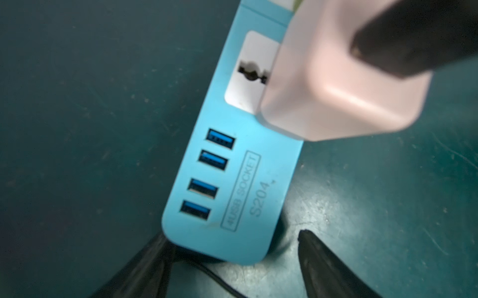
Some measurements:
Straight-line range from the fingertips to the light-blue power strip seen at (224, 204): 3.5 centimetres.
